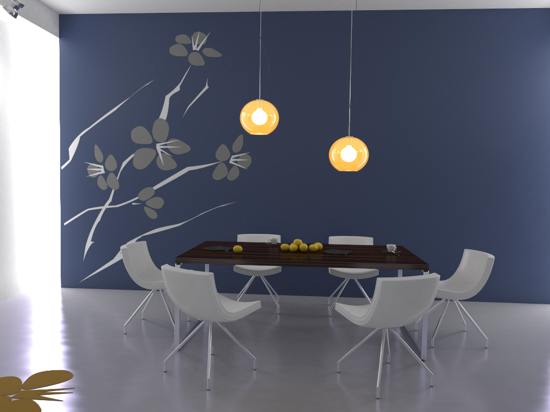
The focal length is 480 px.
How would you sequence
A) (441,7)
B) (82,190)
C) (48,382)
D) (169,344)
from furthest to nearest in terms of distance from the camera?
1. (82,190)
2. (441,7)
3. (169,344)
4. (48,382)

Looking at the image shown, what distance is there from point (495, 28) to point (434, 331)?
3.71 metres

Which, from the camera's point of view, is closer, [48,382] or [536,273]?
[48,382]

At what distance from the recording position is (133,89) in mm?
5996

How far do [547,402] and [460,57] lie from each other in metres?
4.00

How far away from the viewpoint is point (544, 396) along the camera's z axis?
320 centimetres

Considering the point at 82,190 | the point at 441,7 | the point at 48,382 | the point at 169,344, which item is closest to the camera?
the point at 48,382

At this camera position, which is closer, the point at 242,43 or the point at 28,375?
the point at 28,375

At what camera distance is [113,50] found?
599 centimetres

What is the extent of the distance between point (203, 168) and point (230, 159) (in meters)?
0.36

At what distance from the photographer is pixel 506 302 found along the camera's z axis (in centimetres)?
576

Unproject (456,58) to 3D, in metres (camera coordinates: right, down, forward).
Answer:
(2.16, -1.75, 5.67)

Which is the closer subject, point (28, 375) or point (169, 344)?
point (28, 375)

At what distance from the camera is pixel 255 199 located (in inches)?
234

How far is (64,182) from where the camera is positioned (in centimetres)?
613

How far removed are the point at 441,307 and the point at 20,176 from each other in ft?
17.2

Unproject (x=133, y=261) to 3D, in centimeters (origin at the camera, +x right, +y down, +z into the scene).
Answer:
(-134, 53, 453)

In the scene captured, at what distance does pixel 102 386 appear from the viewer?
3.25m

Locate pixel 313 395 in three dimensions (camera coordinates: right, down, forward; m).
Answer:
(0.26, 1.26, 3.16)

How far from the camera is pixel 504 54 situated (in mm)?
5626

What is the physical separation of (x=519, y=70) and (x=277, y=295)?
3894 millimetres

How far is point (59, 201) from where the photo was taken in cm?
646

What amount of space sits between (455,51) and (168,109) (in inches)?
139
